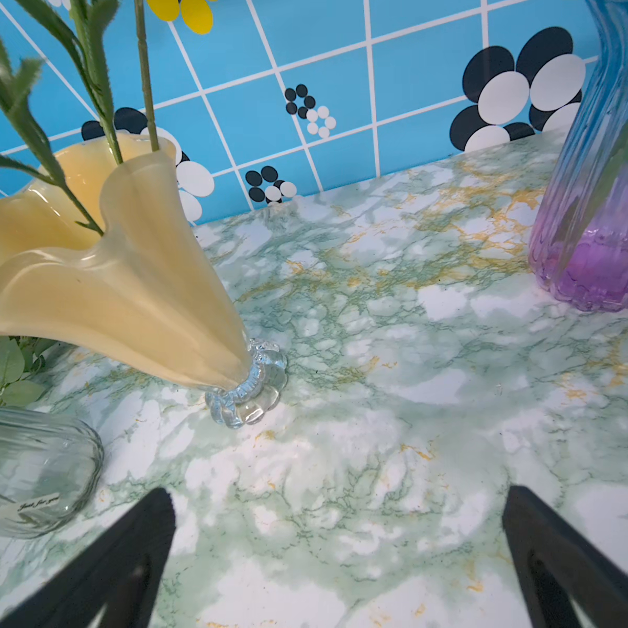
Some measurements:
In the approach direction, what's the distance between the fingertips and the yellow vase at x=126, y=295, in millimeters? It's 114 millimeters.
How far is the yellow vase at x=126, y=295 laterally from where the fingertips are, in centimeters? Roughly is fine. Something like 11 centimeters to the left.
